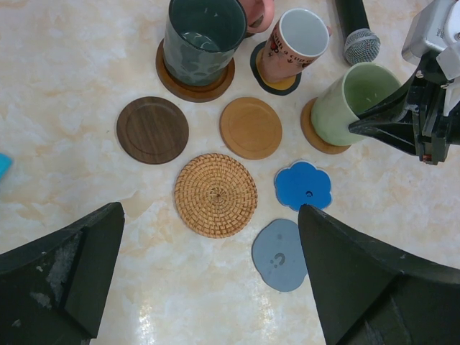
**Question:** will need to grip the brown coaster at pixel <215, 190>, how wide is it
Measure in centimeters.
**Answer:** About 10.6 centimeters

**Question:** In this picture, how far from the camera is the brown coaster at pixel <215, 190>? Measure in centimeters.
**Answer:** About 39.4 centimeters

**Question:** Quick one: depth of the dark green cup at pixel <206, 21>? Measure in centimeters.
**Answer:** About 39.1 centimeters

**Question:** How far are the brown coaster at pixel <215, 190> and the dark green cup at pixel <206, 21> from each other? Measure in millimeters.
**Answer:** About 213 millimeters

